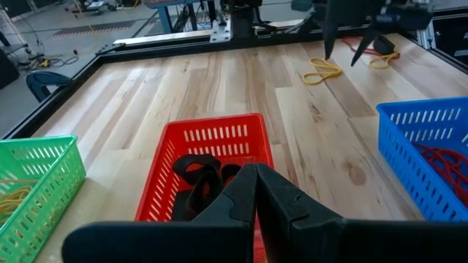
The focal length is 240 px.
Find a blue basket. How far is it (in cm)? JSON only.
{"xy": [428, 123], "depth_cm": 26.5}
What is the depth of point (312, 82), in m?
0.421
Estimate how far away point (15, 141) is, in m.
0.278
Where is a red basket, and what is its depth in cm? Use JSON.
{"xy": [229, 137], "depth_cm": 28.2}
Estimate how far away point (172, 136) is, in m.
0.272
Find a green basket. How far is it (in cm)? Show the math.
Pixel: (42, 159)
Endpoints: (42, 138), (42, 245)
Size in pixels = 245 - 138 = 107 px
Actual size ≈ 12.1 cm
Distance = focal length · actual size / size in pixels = 240 · 12.1 / 107 = 27.1 cm
